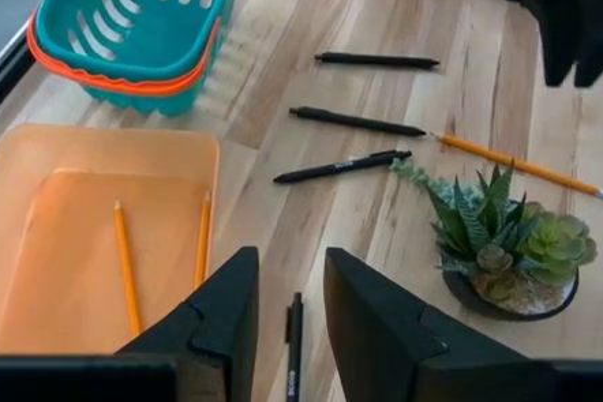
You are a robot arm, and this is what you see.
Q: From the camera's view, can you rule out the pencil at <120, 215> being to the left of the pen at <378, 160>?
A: no
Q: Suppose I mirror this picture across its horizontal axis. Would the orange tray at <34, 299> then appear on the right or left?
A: left
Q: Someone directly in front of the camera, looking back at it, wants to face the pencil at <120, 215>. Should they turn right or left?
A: right
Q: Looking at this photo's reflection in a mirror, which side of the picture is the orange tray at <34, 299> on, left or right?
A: right
